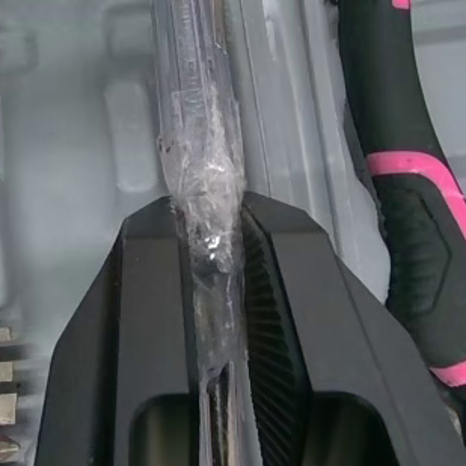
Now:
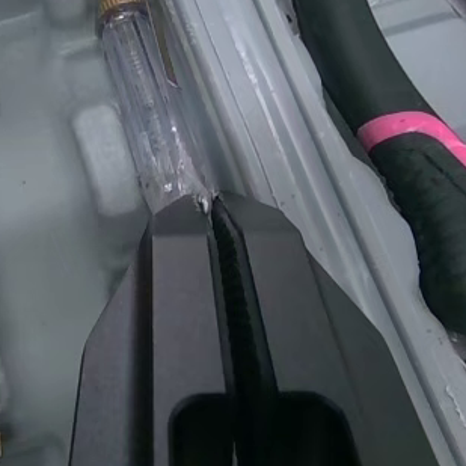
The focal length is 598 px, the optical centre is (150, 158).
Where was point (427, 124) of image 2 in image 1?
[431, 169]
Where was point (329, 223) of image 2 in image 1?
hidden
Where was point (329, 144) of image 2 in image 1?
[335, 167]
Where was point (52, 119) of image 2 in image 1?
[85, 82]
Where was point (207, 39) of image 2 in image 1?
[243, 37]
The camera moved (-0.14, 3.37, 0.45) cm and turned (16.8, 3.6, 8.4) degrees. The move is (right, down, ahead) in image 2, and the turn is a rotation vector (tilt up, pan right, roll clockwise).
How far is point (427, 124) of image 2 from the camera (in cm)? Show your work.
Same point in image 1: (431, 169)
Lens distortion: small
Corrected for the turn = (431, 169) rotated by (-16.8, -3.6, -8.4) degrees = (408, 307)
Disparity in y = 307 - 124 = 183 px
Pixels from centre = 307 - 158 = 149 px
Depth = (focal length * move down - pixels from centre * move ahead) / disparity = (598 * 3.37 - 149 * 0.45) / 183 = (2015.26 - 67.05) / 183 = 1948.21 / 183 = 10.6 cm
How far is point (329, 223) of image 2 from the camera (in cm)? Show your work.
Same point in image 1: hidden, so can't triangulate
Depth: about 10.4 cm
